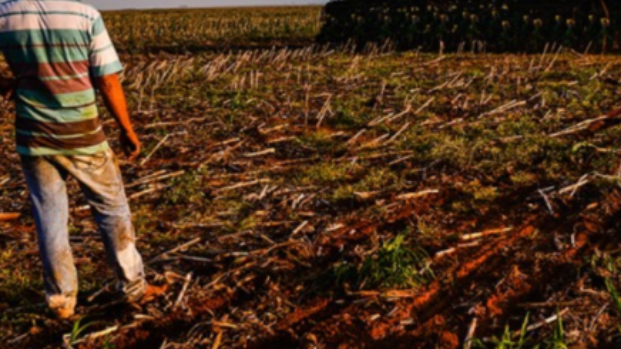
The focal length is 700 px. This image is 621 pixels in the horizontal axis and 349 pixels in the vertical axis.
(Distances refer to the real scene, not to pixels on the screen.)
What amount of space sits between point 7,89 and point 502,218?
13.3ft

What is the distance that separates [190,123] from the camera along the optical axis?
10.5 m

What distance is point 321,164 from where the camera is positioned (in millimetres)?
8024

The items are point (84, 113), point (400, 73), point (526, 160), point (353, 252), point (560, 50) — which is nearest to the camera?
point (84, 113)

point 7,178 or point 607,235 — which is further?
point 7,178

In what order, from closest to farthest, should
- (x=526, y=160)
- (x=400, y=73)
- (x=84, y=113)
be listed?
(x=84, y=113) < (x=526, y=160) < (x=400, y=73)

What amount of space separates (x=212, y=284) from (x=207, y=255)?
68 centimetres

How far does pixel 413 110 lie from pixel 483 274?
6091 mm

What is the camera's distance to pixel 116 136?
1012 cm

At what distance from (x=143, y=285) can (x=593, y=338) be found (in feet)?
9.40

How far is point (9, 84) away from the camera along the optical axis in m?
4.28

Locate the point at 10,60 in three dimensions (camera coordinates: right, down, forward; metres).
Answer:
(-1.79, -0.68, 4.24)

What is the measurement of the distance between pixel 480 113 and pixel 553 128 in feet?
4.65

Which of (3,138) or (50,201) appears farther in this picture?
(3,138)

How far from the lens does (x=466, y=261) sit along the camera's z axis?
5188 mm

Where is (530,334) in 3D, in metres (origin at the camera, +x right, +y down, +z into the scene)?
(1.31, 0.95, 4.12)

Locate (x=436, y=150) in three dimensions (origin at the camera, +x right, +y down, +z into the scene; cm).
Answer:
(152, -29, 831)

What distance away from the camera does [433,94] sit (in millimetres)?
12097

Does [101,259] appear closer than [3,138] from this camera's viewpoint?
Yes

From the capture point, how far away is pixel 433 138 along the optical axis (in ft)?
29.4

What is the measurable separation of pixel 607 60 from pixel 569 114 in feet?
23.4

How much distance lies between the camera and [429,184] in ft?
23.3

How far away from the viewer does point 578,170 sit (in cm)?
731
